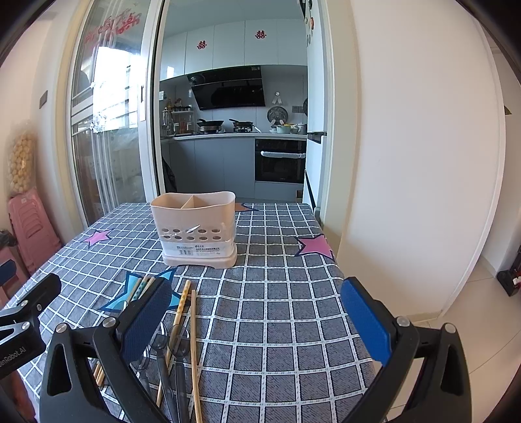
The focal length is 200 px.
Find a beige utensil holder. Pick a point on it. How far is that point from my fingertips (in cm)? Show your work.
Where the fingertips would meet: pixel (256, 277), depth ≈ 12.9 cm
Beige utensil holder: pixel (194, 225), depth ≈ 33.6 cm
Ahead = object depth - fingertip depth = 33.6 - 12.9 = 20.7 cm
Right of the fingertips ≈ -10.6 cm
Down from the fingertips ≈ -3.2 cm
Total distance = √(ahead² + right² + down²) = √(20.7² + (-10.6)² + (-3.2)²) = 23.5 cm
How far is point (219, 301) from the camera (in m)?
0.30
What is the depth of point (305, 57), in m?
1.53
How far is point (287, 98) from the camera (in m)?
2.09
